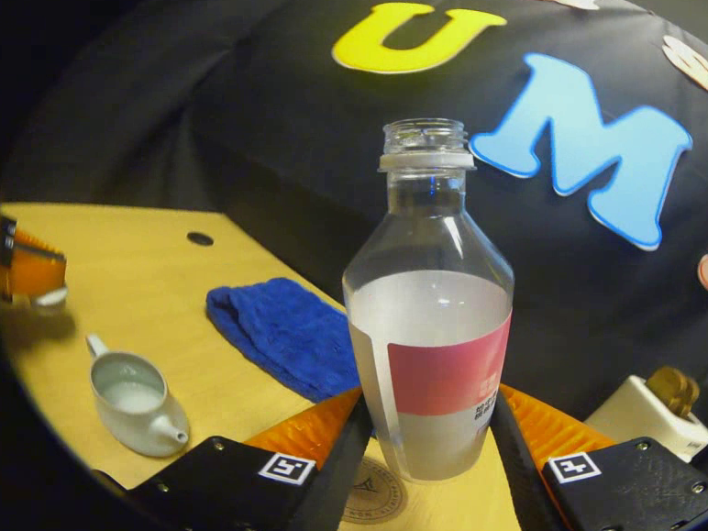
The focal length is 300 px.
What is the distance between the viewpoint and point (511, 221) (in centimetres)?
37.7

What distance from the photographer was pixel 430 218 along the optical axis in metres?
0.083

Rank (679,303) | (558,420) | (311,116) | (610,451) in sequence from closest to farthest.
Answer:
(610,451)
(558,420)
(679,303)
(311,116)

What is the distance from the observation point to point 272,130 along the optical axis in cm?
56.0

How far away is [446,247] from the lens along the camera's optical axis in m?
0.080

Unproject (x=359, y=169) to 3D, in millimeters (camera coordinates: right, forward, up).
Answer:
(2, 482, 186)

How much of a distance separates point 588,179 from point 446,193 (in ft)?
1.350

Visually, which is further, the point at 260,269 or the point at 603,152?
the point at 260,269

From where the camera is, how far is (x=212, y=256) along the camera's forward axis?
1.437ft

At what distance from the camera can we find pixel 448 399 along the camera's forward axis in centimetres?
8.1

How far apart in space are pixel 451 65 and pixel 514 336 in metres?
0.543

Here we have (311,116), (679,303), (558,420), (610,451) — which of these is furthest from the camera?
(311,116)

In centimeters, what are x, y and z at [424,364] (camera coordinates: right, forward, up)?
(1.9, 7.7, -3.2)

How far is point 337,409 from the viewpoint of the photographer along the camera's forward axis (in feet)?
0.378

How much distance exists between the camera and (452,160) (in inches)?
3.00

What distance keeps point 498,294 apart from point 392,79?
539 mm

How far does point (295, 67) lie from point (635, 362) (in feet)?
3.082

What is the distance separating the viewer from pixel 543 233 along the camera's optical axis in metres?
0.357

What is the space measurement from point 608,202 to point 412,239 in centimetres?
42.8

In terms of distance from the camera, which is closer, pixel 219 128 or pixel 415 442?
pixel 415 442

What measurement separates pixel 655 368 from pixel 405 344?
1.786 feet

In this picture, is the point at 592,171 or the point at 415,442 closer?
the point at 415,442

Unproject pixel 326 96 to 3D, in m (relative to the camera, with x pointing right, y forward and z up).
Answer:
(-0.081, 0.512, 0.385)
